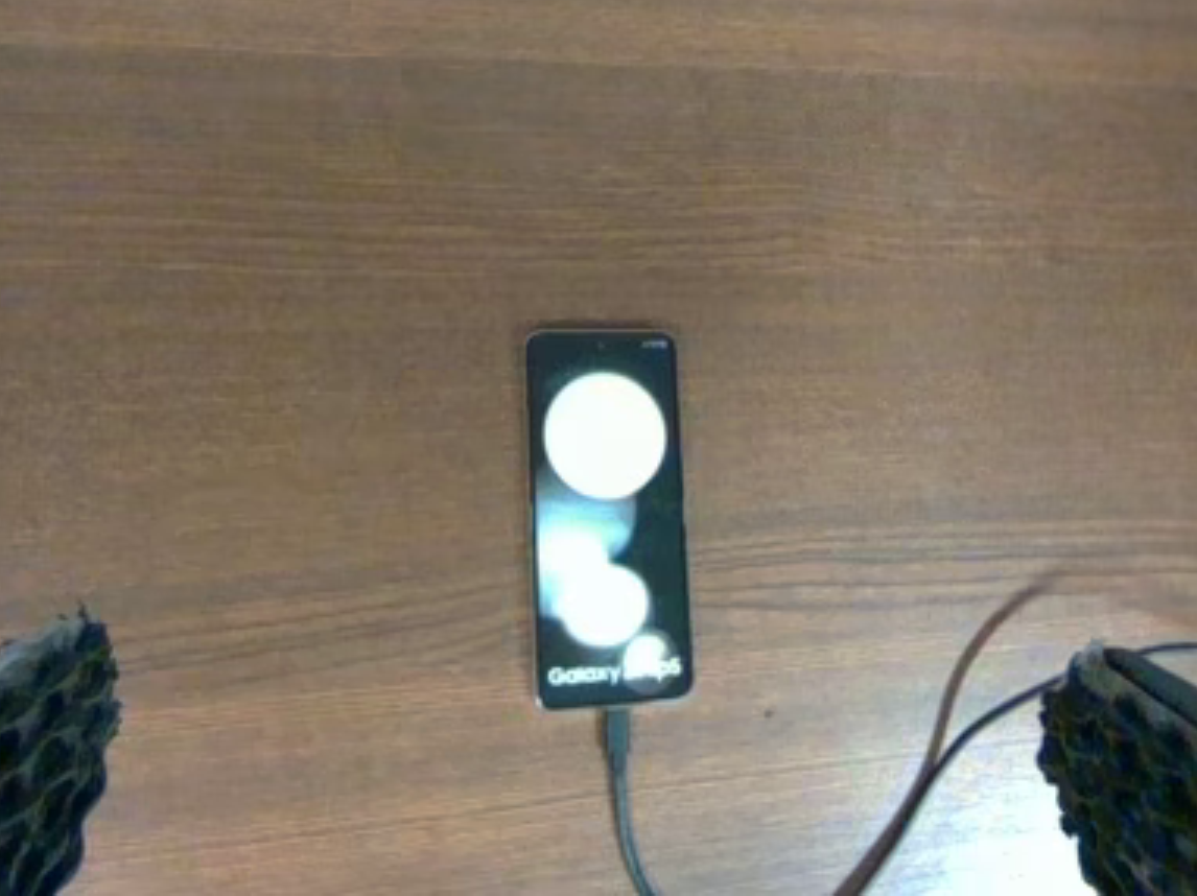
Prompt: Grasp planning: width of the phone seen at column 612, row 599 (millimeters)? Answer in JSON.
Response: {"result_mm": 67}

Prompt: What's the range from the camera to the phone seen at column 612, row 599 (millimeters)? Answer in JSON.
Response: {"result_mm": 449}

